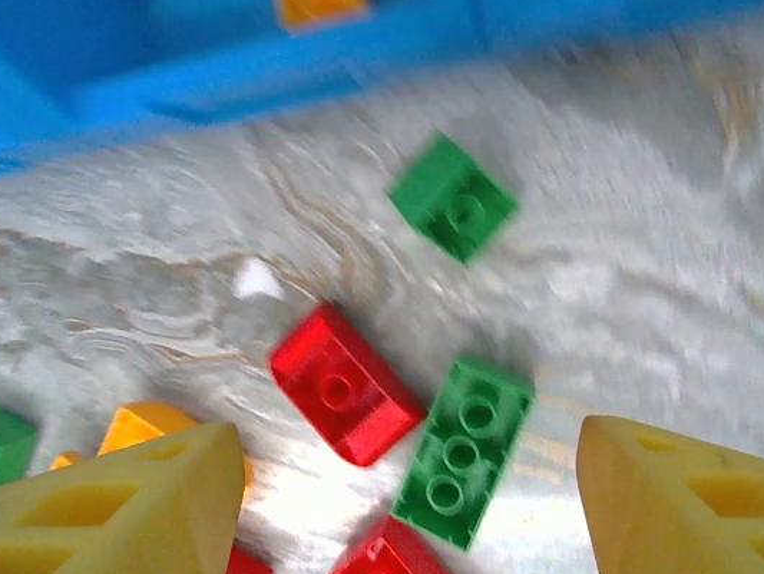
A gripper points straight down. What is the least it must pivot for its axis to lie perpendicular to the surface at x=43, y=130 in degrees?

68

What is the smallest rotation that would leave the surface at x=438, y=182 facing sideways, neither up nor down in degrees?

46

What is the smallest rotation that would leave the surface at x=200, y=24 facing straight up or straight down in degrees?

1

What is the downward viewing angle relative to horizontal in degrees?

74

